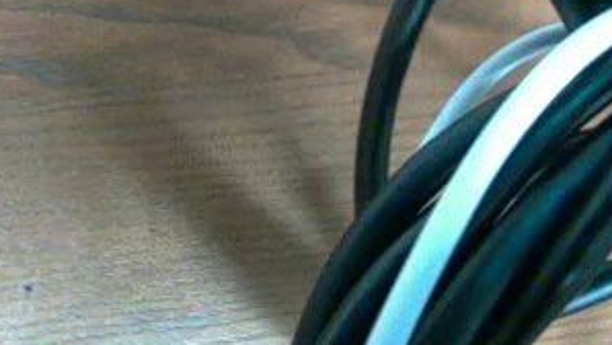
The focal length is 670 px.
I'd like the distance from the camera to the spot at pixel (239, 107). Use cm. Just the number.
21.1
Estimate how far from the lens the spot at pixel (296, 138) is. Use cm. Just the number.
21.4
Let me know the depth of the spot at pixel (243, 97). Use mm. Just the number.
211
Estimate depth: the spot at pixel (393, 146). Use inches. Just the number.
8.7
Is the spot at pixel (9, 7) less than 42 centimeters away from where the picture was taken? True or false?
True.
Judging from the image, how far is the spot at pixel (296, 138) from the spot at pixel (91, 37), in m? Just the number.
0.068
